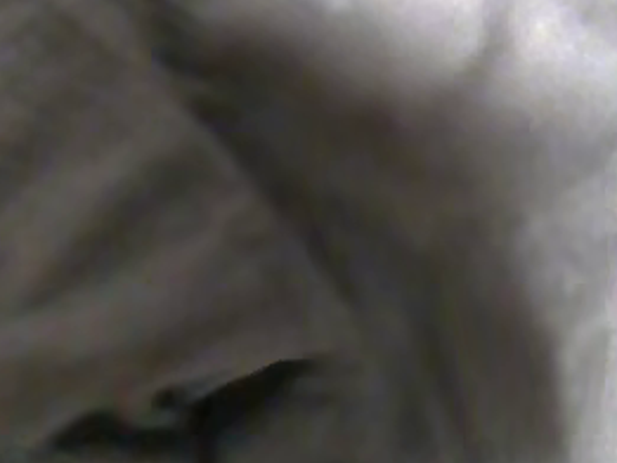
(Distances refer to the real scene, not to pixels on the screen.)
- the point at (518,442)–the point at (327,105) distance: 0.073 m
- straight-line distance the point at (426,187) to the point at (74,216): 0.064 m
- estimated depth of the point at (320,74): 0.140 m
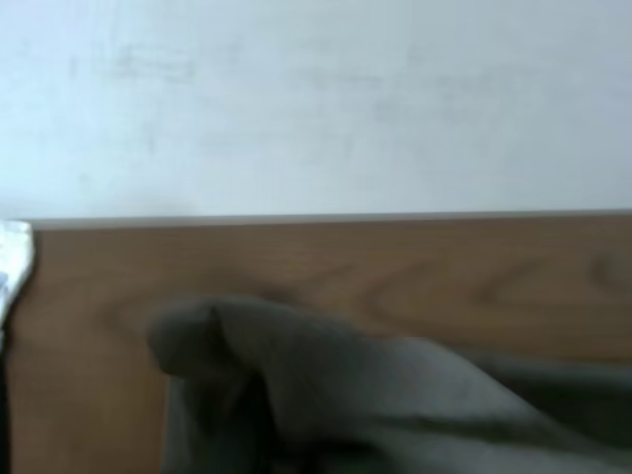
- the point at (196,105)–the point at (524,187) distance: 0.335 m
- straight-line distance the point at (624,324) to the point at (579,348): 0.064 m
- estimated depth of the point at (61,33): 0.261 m
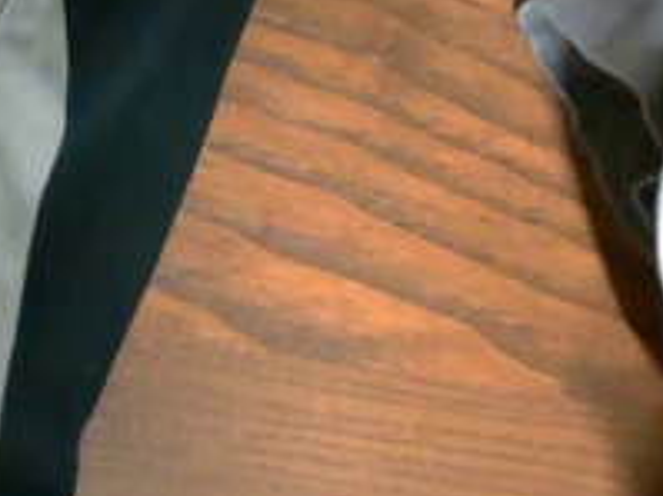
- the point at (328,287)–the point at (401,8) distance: 0.068 m
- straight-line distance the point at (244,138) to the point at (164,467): 0.072 m
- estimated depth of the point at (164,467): 0.235 m
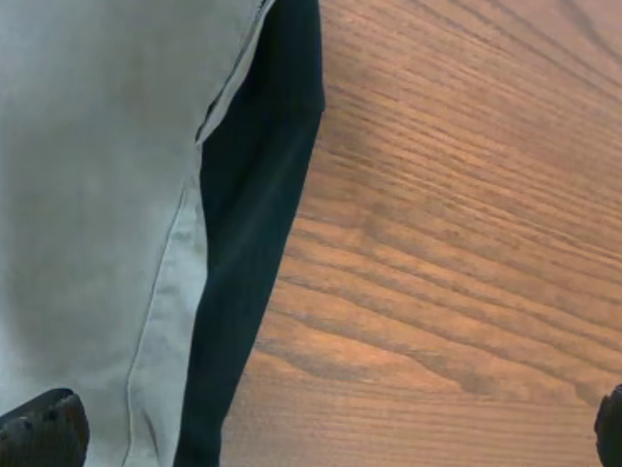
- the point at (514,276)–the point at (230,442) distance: 0.170 m
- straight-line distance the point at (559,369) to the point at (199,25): 0.256 m
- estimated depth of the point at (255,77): 0.230 m
